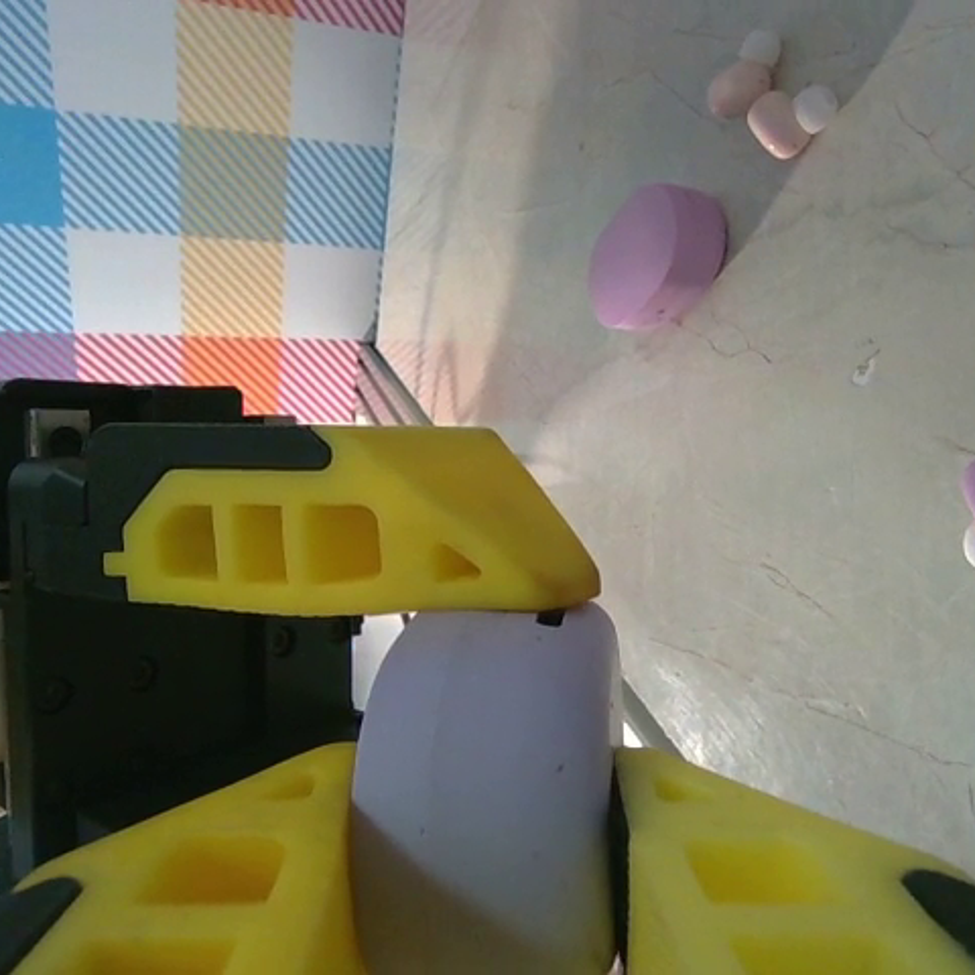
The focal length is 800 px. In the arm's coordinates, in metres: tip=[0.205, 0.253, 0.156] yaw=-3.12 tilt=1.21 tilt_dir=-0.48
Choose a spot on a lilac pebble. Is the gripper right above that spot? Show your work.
Lilac pebble: at (659, 256)
Where the gripper would land: right of the image
Error right in the image: about -0.138 m
Error up in the image: about 0.115 m
Image right, in the arm's axes = (cos(yaw), sin(yaw)) = (cos(-3.12), sin(-3.12)) = (-1.000, -0.022)
Image up, in the arm's axes = (-sin(yaw), cos(yaw)) = (0.022, -1.000)
Move = error right * image right + error up * image up = -0.138 * (-1.000, -0.022) + 0.115 * (0.022, -1.000) = (0.141, -0.112) m
Target = tip + move = (0.205, 0.253) + (0.141, -0.112) = (0.346, 0.141) m
Length of the move = sqrt(0.141^2 + (-0.112)^2) = 0.180 m
Lined up (within 0.02 m)? 0.180 >= 0.02, so no
